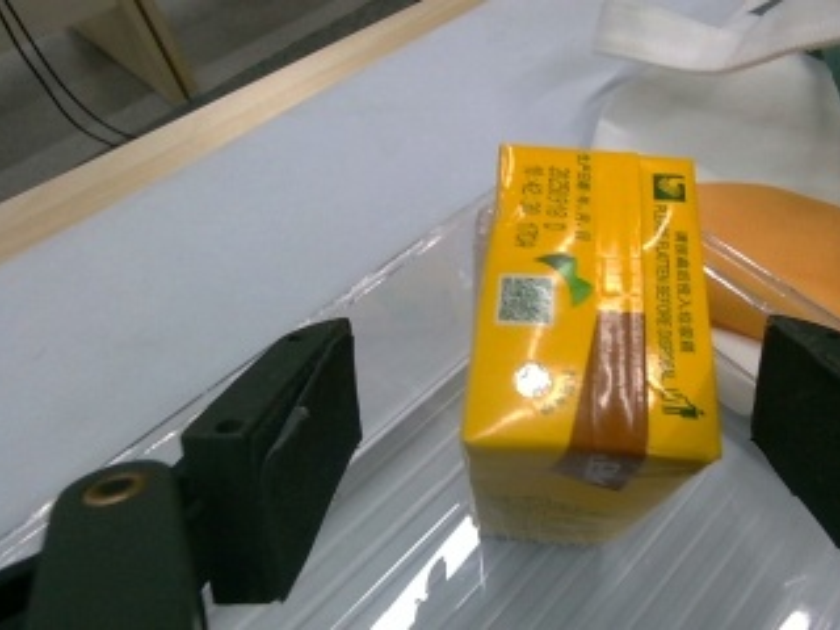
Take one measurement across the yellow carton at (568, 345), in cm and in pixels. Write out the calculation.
Physical span ~ 4.2 cm
Opposite edges: (473, 345), (710, 345)
Span in the image = 710 - 473 = 237 px
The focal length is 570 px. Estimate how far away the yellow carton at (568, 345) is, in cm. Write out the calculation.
Distance from the camera = focal length * physical span / span in the image = 570 * 4.2 / 237 = 10.1 cm
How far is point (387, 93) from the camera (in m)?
0.315
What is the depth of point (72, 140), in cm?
126.6
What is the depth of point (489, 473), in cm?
10.8
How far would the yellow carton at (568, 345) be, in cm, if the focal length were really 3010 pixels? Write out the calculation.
Distance from the camera = focal length * physical span / span in the image = 3010 * 4.2 / 237 = 53.3 cm
